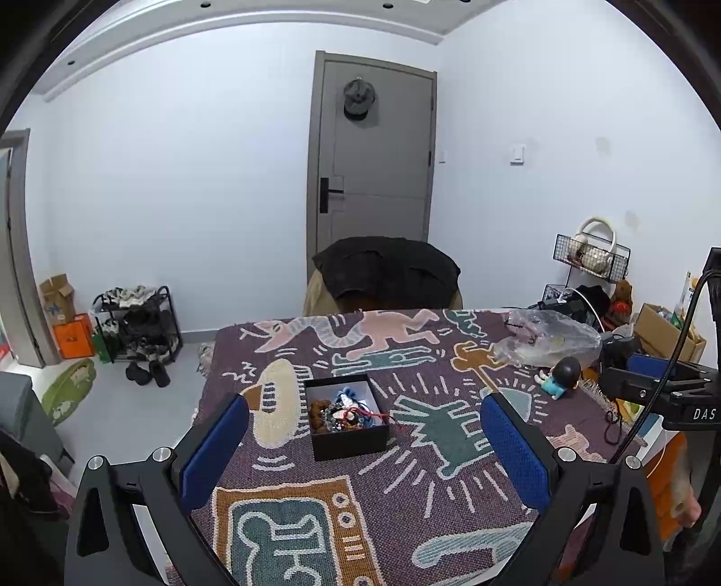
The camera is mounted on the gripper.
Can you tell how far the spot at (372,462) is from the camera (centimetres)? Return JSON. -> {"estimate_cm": 34.6}
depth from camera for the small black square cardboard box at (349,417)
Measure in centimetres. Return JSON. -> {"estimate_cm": 38.3}
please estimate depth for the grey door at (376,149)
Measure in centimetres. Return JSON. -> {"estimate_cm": 161.0}
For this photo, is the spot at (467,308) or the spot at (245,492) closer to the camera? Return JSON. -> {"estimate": "spot at (245,492)"}
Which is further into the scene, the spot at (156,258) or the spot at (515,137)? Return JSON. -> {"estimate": "spot at (156,258)"}
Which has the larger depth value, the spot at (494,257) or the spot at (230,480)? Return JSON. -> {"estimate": "spot at (494,257)"}
